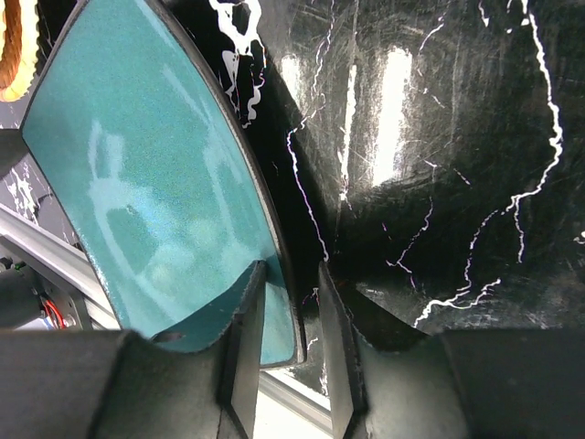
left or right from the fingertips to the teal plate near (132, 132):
left
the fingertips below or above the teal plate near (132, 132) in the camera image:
below
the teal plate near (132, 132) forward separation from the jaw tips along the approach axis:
61 millimeters
